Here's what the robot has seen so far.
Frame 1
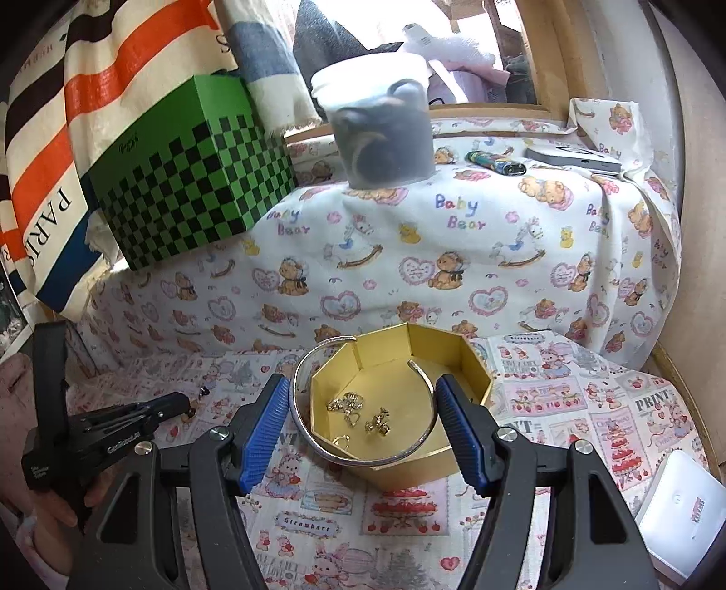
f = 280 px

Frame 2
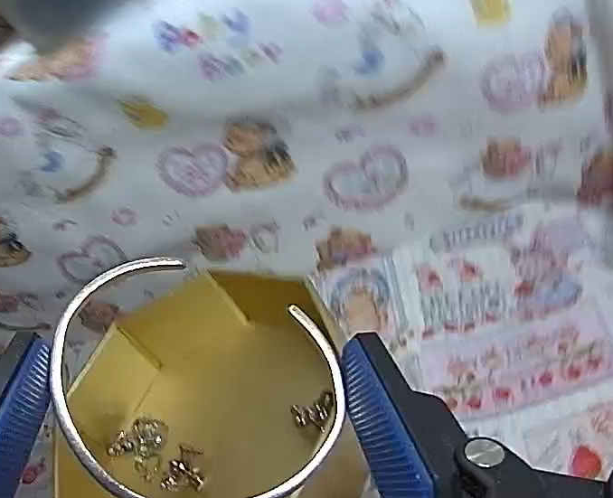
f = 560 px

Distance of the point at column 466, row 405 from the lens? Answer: Relative to the camera, the point at column 466, row 405 sits at a depth of 18.7 centimetres.
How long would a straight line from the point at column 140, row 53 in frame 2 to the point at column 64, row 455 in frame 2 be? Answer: The point at column 140, row 53 in frame 2 and the point at column 64, row 455 in frame 2 sit about 15.7 centimetres from each other.
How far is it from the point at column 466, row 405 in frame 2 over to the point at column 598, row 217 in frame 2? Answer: Between the point at column 466, row 405 in frame 2 and the point at column 598, row 217 in frame 2, the distance is 10.5 centimetres.
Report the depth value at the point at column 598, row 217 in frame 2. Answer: Along the camera's viewing axis, the point at column 598, row 217 in frame 2 is 22.4 centimetres out.
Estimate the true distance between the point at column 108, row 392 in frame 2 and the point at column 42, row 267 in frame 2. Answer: The 3D distance between the point at column 108, row 392 in frame 2 and the point at column 42, row 267 in frame 2 comes to 7.2 centimetres.
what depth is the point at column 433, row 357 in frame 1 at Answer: From the lens, the point at column 433, row 357 in frame 1 is about 23.4 centimetres away.
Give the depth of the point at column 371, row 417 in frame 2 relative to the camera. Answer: Along the camera's viewing axis, the point at column 371, row 417 in frame 2 is 10.8 centimetres out.
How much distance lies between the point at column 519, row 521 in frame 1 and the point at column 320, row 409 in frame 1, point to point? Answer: The vector from the point at column 519, row 521 in frame 1 to the point at column 320, row 409 in frame 1 has a length of 16.6 centimetres.
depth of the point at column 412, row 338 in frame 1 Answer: Along the camera's viewing axis, the point at column 412, row 338 in frame 1 is 23.5 centimetres out.
